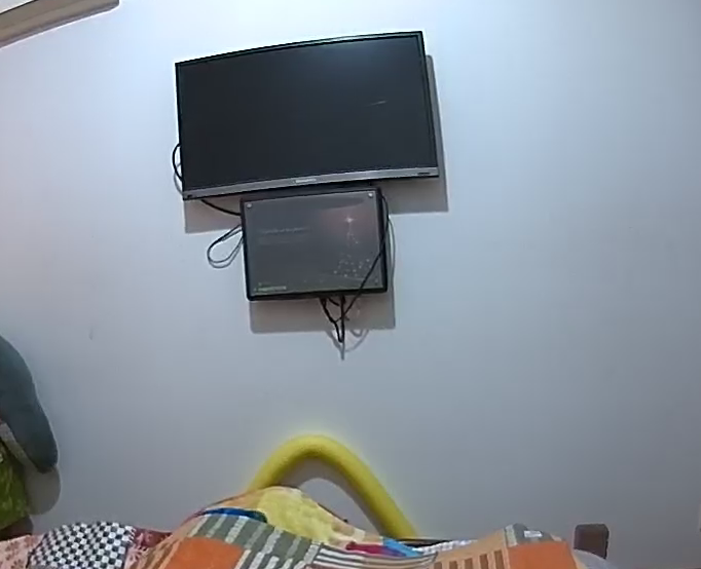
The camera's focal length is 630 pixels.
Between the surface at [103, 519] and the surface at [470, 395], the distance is 1.24 m.
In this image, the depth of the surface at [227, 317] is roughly 1.85 m.
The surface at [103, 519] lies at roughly 1.86 m from the camera.
